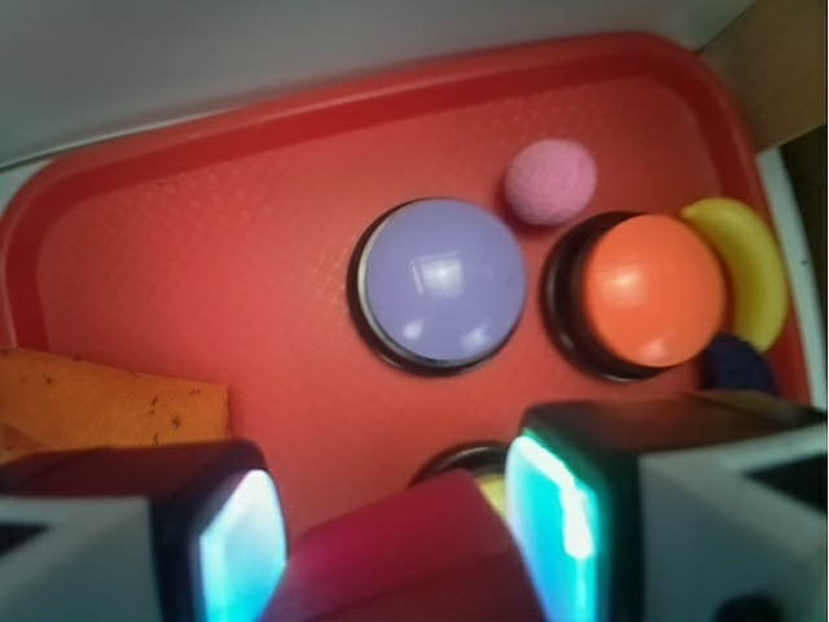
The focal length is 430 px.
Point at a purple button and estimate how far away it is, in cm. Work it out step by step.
Pixel: (442, 272)
Edge pixels: (441, 200), (441, 368)
Size in the image = 368 - 200 = 168 px
True size ≈ 7.4 cm
Distance = focal length · true size / size in the image = 430 · 7.4 / 168 = 18.9 cm
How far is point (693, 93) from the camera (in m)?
0.229
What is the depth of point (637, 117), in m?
0.232
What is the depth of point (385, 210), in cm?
21.9
